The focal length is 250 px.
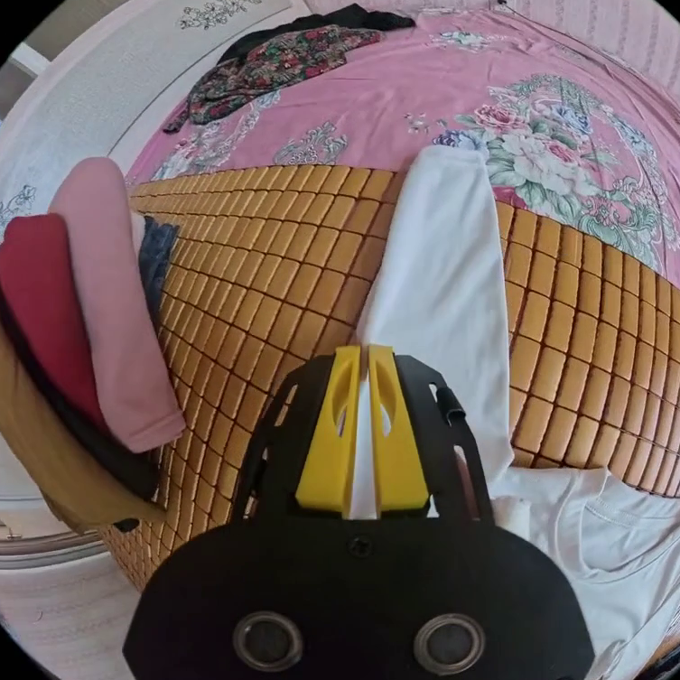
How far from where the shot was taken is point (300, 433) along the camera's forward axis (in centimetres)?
7.5

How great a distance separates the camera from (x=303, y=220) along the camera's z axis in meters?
0.24

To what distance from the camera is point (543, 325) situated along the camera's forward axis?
15.2 cm

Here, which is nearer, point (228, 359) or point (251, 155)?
point (228, 359)

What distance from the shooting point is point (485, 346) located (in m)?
0.16

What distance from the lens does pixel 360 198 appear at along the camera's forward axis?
226 millimetres

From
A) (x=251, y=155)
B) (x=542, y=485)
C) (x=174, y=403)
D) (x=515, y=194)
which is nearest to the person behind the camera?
(x=542, y=485)

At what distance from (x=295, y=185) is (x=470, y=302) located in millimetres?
227

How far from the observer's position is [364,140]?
247 mm

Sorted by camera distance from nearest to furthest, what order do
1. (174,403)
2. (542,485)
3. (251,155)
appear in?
(542,485) < (174,403) < (251,155)

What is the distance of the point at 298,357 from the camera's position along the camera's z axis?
21.1cm

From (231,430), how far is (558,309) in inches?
11.86

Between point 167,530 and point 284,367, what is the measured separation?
287 millimetres

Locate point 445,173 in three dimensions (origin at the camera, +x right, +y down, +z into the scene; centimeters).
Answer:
(9.6, -15.7, 19.5)

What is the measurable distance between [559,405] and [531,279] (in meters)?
0.10

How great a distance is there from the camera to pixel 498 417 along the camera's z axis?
148 mm

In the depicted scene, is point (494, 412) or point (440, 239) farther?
point (440, 239)

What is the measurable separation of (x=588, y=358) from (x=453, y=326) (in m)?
0.12

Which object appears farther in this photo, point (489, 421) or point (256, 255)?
point (256, 255)

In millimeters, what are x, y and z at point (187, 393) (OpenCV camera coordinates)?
(-168, 57, 247)

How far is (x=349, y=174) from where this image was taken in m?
0.24

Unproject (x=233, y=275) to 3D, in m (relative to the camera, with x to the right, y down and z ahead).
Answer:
(-0.115, -0.068, 0.255)

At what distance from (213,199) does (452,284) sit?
33.7cm
